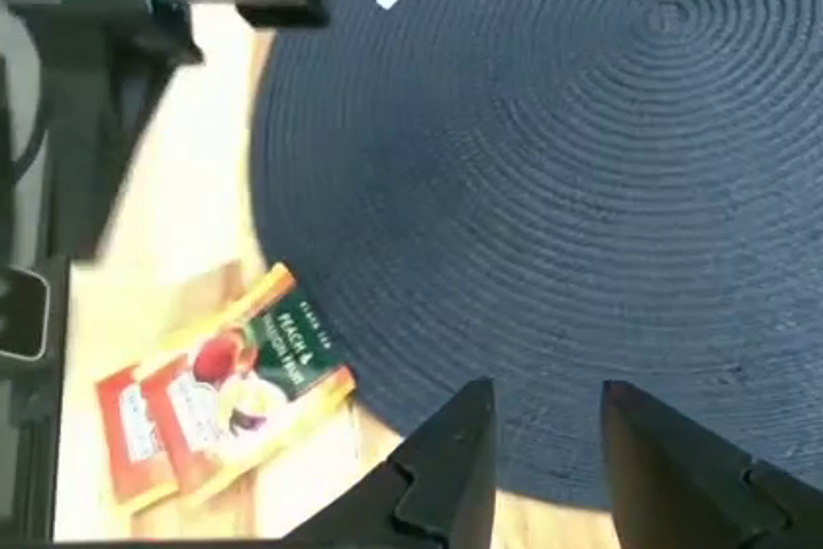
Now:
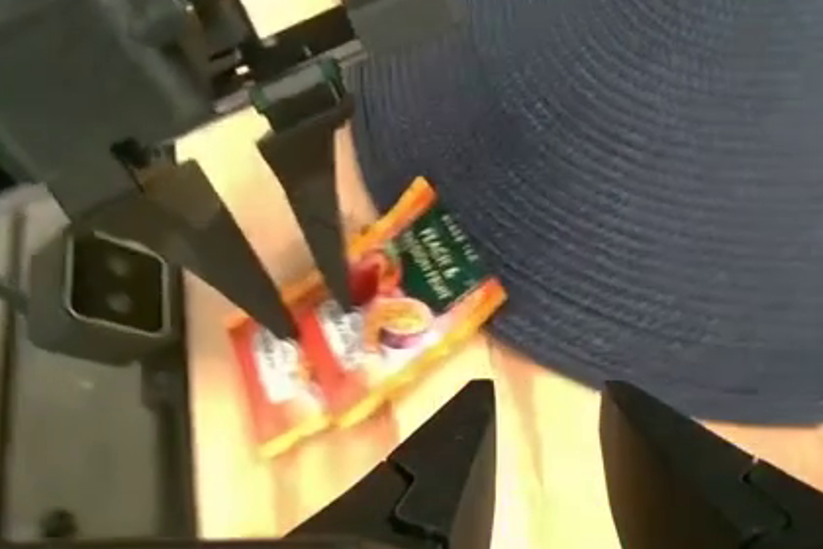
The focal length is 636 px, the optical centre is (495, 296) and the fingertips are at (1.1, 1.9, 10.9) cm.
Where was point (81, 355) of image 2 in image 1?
out of view
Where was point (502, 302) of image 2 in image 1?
[351, 390]
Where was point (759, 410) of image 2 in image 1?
[568, 492]
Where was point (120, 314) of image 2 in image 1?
out of view
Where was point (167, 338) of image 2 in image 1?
[43, 361]
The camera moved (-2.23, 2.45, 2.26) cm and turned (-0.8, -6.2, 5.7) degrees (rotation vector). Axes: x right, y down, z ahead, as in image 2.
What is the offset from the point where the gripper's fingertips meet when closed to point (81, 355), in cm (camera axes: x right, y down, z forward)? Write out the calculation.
Match in image 1: out of view, so can't triangulate
Estimated depth ~ 24.7 cm
Right of the camera ~ -16.3 cm
Down from the camera ~ 2.3 cm
Offset = (right, down, depth) - fingertips = (-16.3, 2.3, 24.7) - (1.1, 1.9, 10.9) = (-17.4, 0.4, 13.8) cm
Would closing now pinch that exact spot? no
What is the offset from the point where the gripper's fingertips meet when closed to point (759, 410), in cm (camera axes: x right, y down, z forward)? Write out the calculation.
Match in image 1: (568, 492)
Lens distortion: small
Without the rotation = (568, 492) rotated by (0.8, 6.2, -5.7) degrees = (657, 474)
Parallax in x = 657 - 759 = -102 px
Pixels from centre = 657 - 495 = 162 px
Depth = (focal length * move right - pixels from centre * move ahead) / parallax = (636 * (-2.23) - 162 * 2.26) / (-102) = (-1418.28 - 366.12) / (-102) = -1784.4 / (-102) = 17.5 cm
Right of the camera = (x - centre x) * depth / focal length = (759 - 495) * 17.5 / 636 = 7.3 cm
Down from the camera = (y - centre y) * depth / focal length = (410 - 296) * 17.5 / 636 = 3.1 cm
Offset = (right, down, depth) - fingertips = (7.3, 3.1, 17.5) - (1.1, 1.9, 10.9) = (6.2, 1.2, 6.6) cm
Would closing now pinch that exact spot? no
